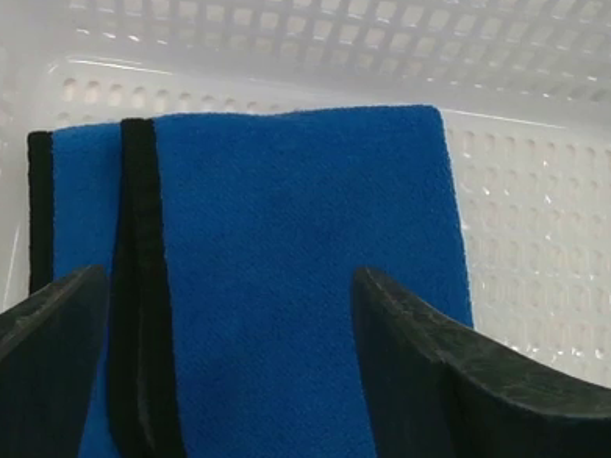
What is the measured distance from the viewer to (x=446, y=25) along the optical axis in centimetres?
23.2

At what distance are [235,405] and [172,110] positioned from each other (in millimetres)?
118

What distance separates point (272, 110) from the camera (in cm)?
25.1

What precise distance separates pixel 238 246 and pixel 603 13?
0.509 feet

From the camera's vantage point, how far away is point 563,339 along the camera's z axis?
0.25 metres

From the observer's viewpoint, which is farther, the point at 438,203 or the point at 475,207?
the point at 475,207

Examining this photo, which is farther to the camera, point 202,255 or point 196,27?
point 196,27

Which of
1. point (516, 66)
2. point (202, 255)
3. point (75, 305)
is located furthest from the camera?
point (516, 66)

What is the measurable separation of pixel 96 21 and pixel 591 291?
0.23 metres

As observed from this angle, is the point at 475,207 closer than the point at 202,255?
No

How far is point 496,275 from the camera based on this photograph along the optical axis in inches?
9.95

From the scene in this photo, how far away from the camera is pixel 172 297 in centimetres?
20.0

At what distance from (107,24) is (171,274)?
0.10 m

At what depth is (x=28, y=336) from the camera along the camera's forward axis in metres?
0.10

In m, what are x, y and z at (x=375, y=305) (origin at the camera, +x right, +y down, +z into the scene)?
(0.014, 0.015, 0.125)

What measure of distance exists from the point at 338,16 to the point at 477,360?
0.561 ft

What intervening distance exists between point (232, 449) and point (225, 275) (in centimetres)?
5.5

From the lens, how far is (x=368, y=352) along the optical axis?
0.442ft

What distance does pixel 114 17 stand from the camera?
227 millimetres

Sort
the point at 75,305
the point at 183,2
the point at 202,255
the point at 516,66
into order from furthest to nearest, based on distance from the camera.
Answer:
the point at 516,66 > the point at 183,2 > the point at 202,255 > the point at 75,305

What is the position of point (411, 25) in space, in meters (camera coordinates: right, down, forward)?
(0.040, -0.077, 0.232)

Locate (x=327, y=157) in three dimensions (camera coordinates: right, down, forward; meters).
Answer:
(0.007, -0.025, 0.213)

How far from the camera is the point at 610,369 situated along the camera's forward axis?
0.837 ft
